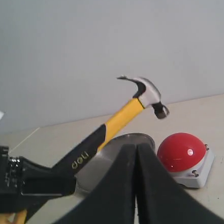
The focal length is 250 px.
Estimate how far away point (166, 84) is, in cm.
75.1
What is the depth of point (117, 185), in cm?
8.1
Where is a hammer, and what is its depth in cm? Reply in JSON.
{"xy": [124, 114], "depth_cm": 37.8}
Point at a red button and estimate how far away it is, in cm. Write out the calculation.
Position in the image: (183, 152)
Edge pixels: (168, 136), (206, 180)
Size in the image = sqrt((206 - 168)**2 + (180 - 136)**2) = 58 px
Actual size ~ 9.9 cm
Depth = focal length * actual size / size in the image = 250 * 9.9 / 58 = 42.7 cm
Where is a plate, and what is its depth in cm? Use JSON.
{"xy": [144, 139], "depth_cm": 62.2}
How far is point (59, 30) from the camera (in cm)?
79.7
